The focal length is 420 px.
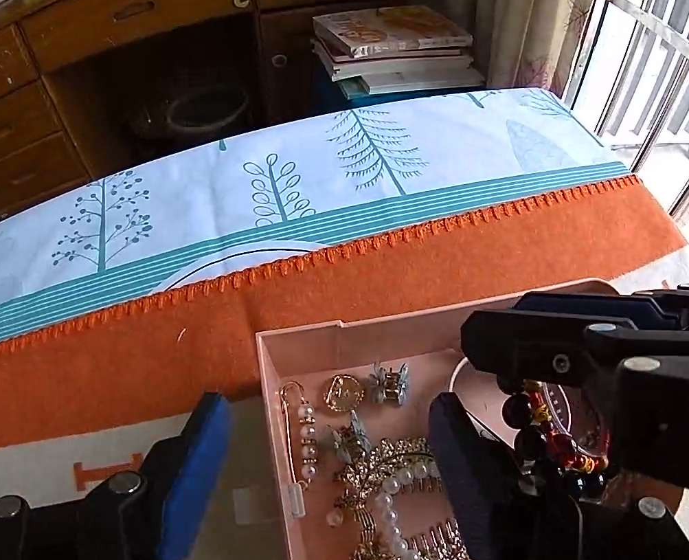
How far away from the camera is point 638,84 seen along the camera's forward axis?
1.005m

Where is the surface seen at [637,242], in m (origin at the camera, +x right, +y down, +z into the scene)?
(0.218, -0.030, 0.258)

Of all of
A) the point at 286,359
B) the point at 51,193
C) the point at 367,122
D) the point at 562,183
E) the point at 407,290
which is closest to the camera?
the point at 286,359

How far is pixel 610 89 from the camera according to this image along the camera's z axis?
25.33 inches

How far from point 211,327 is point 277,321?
3.7 centimetres

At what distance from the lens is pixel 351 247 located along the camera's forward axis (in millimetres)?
252

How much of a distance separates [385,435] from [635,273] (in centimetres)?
20.7

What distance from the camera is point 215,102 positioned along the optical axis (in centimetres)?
107.6

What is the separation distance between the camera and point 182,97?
1.095 metres

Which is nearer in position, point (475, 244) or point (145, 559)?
point (145, 559)

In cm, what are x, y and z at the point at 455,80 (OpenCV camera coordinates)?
(20.3, -36.1, 68.5)

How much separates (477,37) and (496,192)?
0.569m

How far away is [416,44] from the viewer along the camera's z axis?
63.0cm

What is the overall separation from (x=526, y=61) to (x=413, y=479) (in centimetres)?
60.9

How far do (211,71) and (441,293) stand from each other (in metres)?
1.174

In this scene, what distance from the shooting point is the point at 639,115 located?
1088 mm

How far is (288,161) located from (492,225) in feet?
0.496

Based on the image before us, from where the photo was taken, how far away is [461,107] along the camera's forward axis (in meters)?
0.343

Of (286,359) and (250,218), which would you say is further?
(250,218)

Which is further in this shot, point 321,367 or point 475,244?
point 475,244

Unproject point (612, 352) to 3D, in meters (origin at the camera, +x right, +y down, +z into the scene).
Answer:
(0.057, 0.015, 0.076)

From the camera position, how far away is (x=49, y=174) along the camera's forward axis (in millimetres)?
872

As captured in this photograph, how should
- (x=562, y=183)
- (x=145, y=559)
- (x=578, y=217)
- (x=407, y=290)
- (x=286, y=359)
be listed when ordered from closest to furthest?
1. (x=145, y=559)
2. (x=286, y=359)
3. (x=407, y=290)
4. (x=578, y=217)
5. (x=562, y=183)
